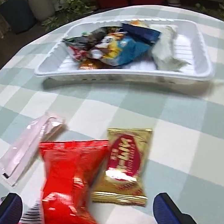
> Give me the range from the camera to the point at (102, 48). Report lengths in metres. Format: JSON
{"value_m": 0.262}
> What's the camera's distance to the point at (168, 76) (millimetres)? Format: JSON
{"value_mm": 222}
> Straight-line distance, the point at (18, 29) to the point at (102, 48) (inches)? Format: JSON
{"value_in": 102.5}
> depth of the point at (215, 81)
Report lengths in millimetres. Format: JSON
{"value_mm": 236}
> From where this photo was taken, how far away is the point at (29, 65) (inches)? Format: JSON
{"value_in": 15.1}
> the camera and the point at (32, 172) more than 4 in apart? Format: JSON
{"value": true}
